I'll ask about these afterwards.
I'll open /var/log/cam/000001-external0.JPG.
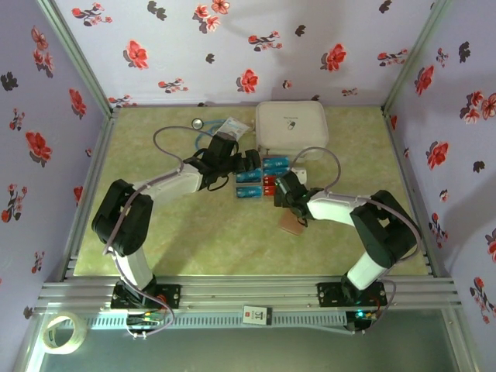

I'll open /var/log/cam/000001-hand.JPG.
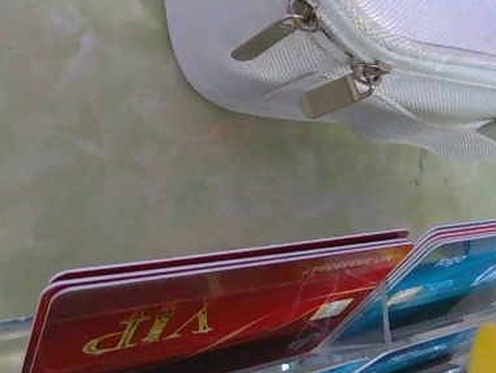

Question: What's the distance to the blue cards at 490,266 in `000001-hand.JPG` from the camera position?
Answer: Approximately 6.3 in

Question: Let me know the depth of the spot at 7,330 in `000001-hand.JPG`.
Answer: Approximately 6.9 in

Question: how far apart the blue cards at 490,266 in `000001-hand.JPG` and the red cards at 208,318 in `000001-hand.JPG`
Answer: Approximately 3.7 in

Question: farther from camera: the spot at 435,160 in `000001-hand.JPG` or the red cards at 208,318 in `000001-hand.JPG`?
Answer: The spot at 435,160 in `000001-hand.JPG`

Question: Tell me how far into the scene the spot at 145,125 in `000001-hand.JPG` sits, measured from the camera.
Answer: Approximately 8.5 in

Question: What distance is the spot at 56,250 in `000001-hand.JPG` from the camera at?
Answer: Approximately 7.4 in

